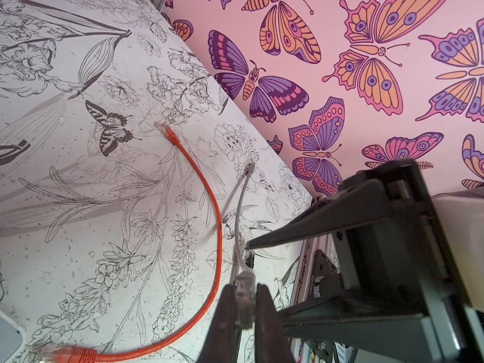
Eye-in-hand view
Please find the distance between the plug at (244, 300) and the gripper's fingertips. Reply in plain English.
The plug at (244, 300) is 0.8 cm away.

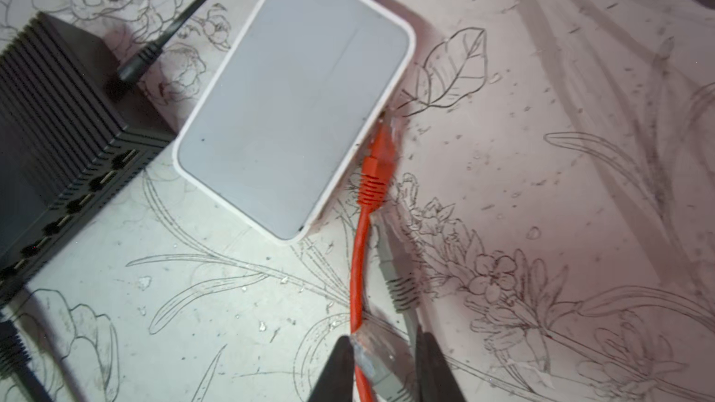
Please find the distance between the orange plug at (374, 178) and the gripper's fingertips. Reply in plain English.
The orange plug at (374, 178) is 6.8 cm away.

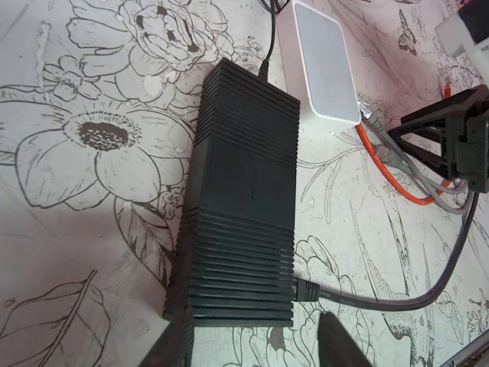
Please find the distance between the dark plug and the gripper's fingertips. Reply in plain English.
The dark plug is 10.3 cm away.

